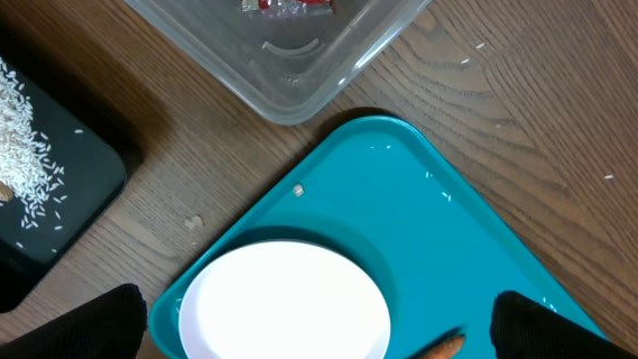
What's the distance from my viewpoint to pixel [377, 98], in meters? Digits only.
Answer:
0.280
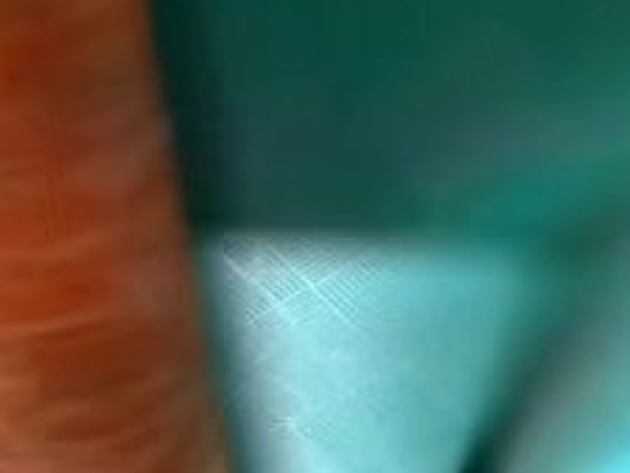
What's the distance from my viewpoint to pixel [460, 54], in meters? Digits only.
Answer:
0.066
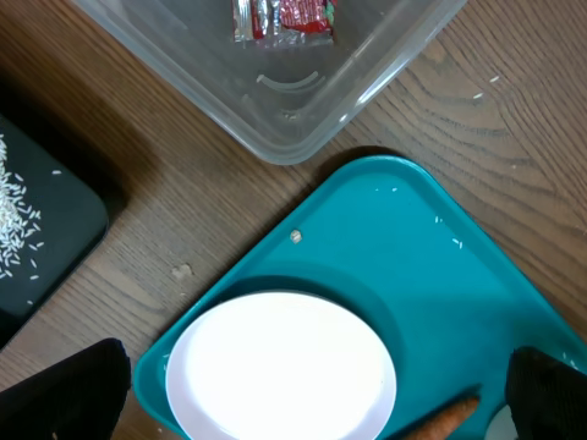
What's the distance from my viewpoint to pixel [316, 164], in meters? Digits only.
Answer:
0.284
